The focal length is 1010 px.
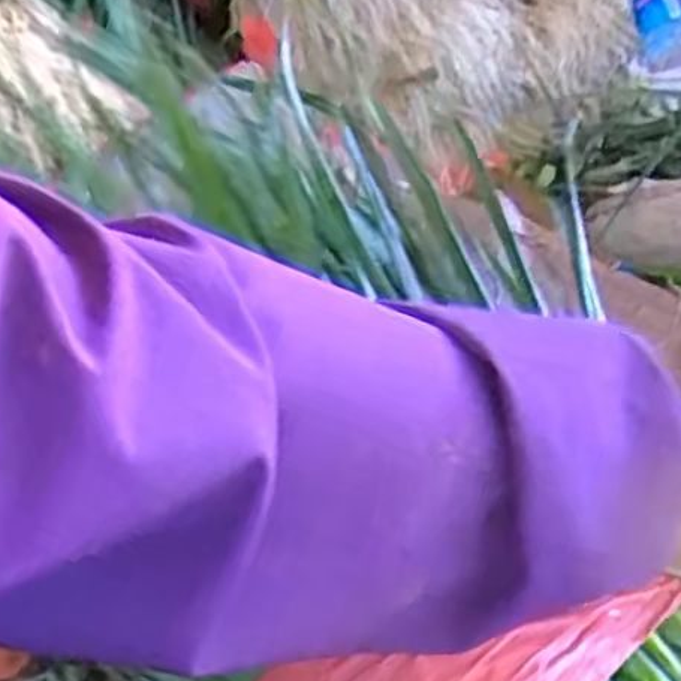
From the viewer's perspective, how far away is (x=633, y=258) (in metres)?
0.79

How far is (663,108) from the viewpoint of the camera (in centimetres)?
84.4

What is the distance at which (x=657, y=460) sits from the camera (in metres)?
0.34

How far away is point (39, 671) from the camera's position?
579 mm

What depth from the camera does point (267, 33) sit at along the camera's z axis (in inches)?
39.95

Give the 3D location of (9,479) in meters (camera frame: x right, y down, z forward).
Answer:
(-0.070, 0.030, 0.213)

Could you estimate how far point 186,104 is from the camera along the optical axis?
702 mm

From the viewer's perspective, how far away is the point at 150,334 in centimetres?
24.1

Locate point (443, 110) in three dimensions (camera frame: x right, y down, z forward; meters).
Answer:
(0.109, -0.234, 1.094)

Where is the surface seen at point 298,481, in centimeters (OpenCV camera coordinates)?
(-1.2, 4.1, 29.0)

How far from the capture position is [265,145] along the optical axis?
694mm

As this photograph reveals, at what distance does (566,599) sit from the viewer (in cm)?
32.8
